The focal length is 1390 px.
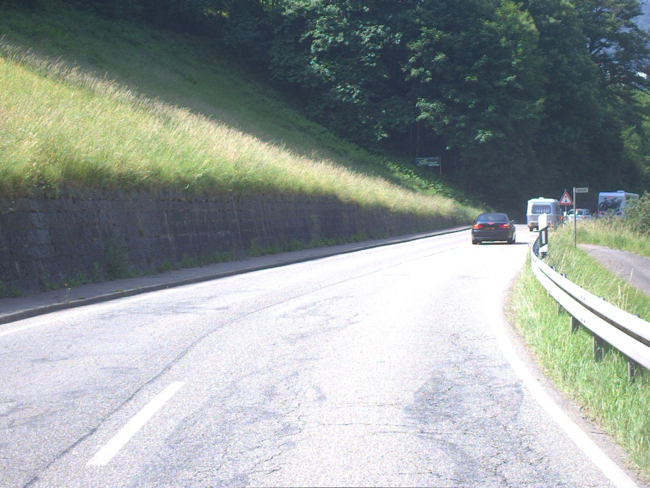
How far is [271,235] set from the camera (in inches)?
1743

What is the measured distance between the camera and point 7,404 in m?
11.2

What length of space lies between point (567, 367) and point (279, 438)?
13.1ft

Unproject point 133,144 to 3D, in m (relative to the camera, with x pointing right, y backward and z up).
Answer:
(-4.53, -32.87, 2.31)

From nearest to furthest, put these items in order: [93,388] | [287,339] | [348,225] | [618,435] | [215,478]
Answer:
[215,478], [618,435], [93,388], [287,339], [348,225]

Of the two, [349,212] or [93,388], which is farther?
[349,212]

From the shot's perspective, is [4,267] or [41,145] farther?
[41,145]

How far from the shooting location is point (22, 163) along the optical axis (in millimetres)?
25117

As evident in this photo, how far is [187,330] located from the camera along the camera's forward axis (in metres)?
17.7

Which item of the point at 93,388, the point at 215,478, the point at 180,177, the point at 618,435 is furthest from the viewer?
the point at 180,177

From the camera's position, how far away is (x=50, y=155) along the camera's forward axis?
27.2 m

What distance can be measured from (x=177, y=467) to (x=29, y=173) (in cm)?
1776

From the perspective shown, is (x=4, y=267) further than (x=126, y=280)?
No

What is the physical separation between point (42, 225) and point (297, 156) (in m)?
24.7

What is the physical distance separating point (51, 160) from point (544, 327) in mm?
13857

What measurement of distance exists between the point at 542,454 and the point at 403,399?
259cm

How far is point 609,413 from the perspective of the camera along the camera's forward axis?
10135 millimetres

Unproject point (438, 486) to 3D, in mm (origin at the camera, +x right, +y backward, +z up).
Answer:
(638, -7816, -1350)

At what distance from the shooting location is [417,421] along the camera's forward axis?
10078mm

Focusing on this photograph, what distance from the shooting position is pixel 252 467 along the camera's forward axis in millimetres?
8424

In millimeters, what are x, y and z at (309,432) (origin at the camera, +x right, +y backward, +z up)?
(-108, -9663, -1298)

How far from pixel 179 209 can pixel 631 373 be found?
1004 inches

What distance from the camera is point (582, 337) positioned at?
523 inches
